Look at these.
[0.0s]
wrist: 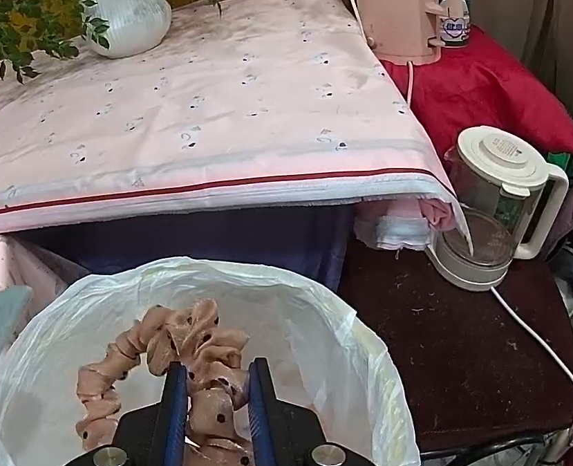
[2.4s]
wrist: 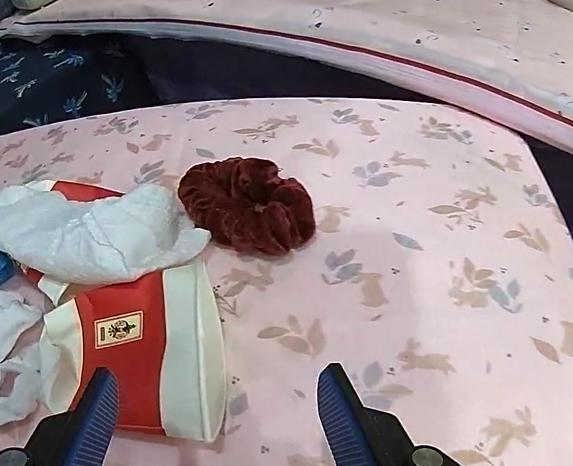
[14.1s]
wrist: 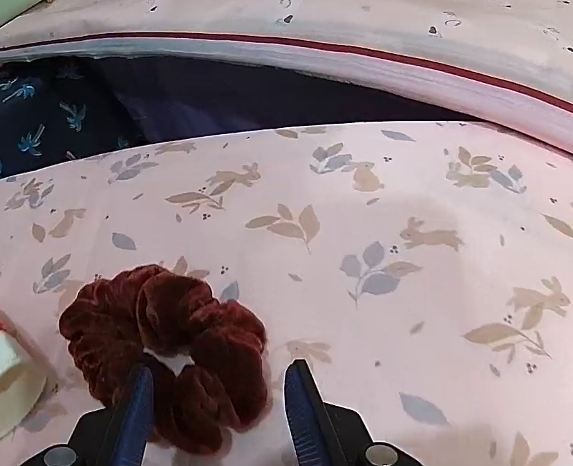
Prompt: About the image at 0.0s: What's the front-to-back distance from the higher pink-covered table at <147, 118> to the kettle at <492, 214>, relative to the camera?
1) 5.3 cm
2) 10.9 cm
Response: 2) 10.9 cm

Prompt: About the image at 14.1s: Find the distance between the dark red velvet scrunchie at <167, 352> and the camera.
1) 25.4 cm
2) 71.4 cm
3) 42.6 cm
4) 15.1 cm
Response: 4) 15.1 cm

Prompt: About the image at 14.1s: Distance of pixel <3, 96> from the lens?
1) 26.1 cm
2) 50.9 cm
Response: 2) 50.9 cm

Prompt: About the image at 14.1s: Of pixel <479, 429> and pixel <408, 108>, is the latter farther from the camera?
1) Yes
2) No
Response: 1) Yes

